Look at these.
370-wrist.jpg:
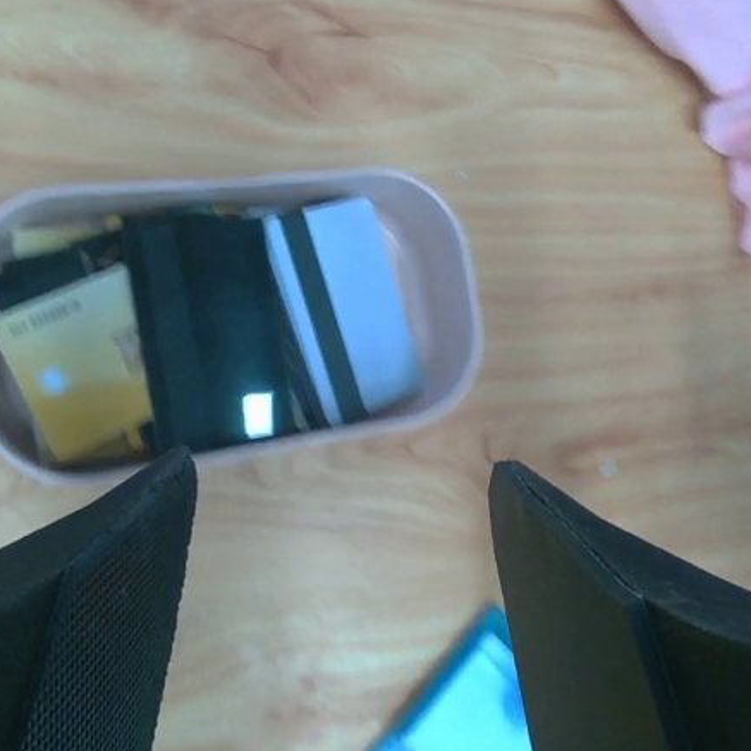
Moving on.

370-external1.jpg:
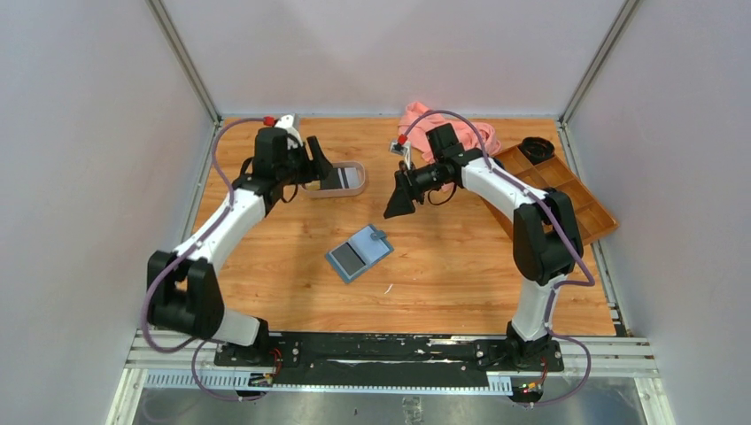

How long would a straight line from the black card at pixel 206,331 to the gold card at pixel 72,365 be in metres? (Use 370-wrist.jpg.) 0.049
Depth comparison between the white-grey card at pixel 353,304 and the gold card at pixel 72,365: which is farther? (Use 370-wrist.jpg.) white-grey card
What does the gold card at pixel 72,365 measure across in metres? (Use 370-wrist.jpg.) 0.042
